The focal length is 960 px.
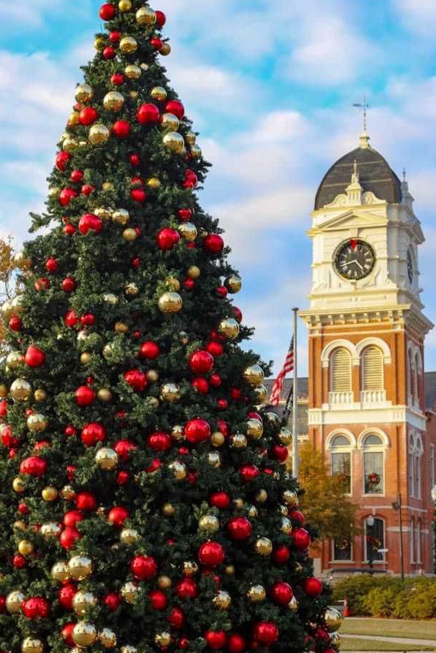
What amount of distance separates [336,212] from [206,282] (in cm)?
4795

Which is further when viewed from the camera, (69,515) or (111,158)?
(111,158)

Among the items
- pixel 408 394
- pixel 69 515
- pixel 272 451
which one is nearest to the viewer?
pixel 69 515

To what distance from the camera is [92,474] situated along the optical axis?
818 centimetres

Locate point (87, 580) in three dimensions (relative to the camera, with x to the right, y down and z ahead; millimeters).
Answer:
(-1065, 2076, 7891)

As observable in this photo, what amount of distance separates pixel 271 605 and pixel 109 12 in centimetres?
641

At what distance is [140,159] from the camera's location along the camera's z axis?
9874mm

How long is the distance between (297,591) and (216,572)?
1223 mm

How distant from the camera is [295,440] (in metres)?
33.7

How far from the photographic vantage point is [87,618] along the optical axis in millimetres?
7696

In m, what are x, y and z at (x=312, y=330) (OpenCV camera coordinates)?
(5.50, 0.21, 56.34)

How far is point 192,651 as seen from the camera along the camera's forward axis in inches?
308

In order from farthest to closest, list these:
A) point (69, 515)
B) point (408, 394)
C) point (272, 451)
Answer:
point (408, 394) > point (272, 451) > point (69, 515)

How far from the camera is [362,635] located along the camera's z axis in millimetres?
21065

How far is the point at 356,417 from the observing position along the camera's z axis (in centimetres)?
5494

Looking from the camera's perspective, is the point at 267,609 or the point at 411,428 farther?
the point at 411,428

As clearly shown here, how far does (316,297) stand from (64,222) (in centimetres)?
4729

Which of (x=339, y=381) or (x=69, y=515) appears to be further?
(x=339, y=381)

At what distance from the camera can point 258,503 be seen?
29.5ft

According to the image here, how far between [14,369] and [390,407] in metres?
46.9

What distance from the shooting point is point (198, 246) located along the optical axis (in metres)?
9.68

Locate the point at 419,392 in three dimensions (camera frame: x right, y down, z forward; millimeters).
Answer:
(12232, 4015, 58816)

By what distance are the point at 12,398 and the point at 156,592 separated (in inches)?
96.2
